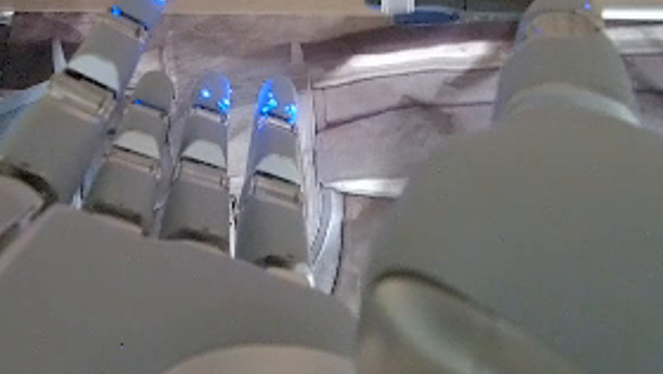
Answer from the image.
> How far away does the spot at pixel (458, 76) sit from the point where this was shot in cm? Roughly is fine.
74
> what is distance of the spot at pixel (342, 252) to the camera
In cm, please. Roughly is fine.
76
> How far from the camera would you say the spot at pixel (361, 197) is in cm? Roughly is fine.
76
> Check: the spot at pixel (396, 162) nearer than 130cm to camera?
yes
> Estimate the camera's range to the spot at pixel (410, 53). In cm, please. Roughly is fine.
70
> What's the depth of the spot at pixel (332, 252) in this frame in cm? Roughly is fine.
76
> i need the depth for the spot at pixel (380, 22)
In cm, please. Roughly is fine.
69
